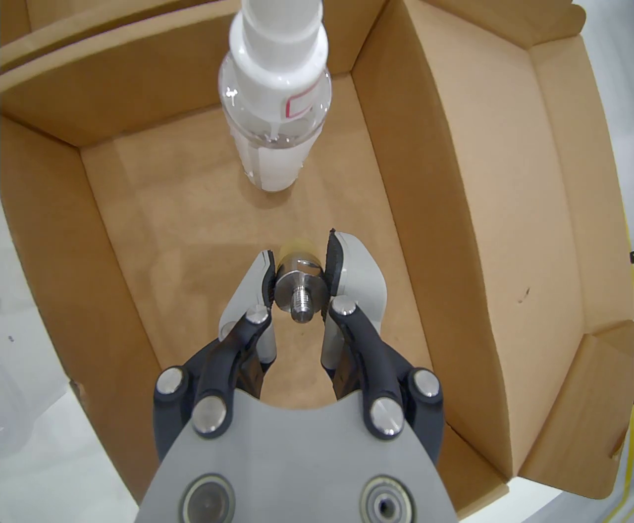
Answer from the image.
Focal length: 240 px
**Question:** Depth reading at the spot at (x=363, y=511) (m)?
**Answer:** 0.042 m

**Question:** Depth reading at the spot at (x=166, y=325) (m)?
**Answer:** 0.168 m

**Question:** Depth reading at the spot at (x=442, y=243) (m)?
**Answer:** 0.150 m

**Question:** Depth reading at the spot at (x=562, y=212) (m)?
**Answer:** 0.211 m

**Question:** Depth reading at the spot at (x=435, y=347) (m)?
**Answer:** 0.191 m

